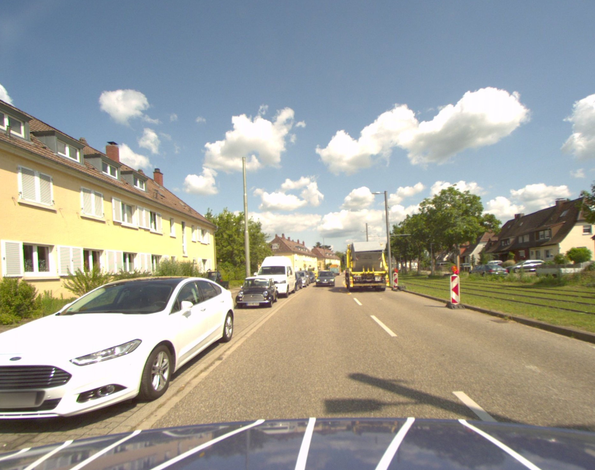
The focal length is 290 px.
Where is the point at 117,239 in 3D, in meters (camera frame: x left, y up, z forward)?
(9.86, -0.34, 16.78)

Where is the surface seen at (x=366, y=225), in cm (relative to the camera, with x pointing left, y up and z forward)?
(-1305, 156, 5406)

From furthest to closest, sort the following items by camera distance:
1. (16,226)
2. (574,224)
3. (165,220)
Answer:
(574,224)
(165,220)
(16,226)

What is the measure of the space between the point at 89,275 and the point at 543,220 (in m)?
55.5

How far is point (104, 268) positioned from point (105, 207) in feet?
10.4

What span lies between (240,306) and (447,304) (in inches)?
321

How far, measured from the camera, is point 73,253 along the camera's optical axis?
13.8 meters

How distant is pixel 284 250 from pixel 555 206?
167 ft

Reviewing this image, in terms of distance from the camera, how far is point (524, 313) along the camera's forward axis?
28.1 feet

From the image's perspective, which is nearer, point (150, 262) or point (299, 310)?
point (299, 310)

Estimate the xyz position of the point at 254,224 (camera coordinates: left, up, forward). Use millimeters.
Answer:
(5364, 1185, 38272)

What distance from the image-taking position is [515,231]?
49.5m

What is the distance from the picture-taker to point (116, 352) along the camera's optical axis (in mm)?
3119

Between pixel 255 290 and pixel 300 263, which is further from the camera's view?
pixel 300 263

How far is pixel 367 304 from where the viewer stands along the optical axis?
41.6 feet

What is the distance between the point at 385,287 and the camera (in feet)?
55.9

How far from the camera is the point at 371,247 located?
1762 centimetres

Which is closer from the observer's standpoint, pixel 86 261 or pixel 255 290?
pixel 255 290

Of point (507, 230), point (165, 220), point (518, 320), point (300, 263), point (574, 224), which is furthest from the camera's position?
point (300, 263)

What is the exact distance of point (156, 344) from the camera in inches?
142

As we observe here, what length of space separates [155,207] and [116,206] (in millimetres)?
3538

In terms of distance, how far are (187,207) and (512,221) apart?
57.2 meters

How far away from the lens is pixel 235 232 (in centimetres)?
3558
